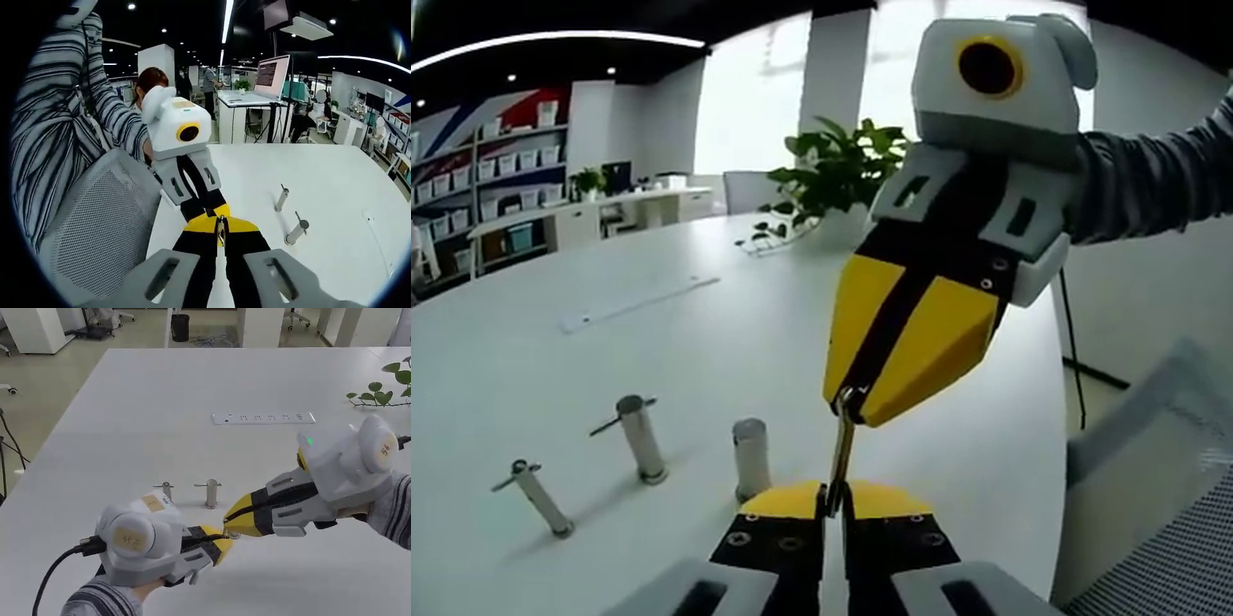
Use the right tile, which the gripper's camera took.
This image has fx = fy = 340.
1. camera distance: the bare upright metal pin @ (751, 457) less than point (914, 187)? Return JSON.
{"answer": false}
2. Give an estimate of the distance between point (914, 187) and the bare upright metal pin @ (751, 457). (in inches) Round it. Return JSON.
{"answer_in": 6}
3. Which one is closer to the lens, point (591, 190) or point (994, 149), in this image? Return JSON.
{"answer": "point (994, 149)"}
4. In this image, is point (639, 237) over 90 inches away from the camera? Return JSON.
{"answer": false}
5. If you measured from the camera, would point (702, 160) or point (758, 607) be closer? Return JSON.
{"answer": "point (758, 607)"}
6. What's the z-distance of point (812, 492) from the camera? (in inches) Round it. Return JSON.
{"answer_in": 4}
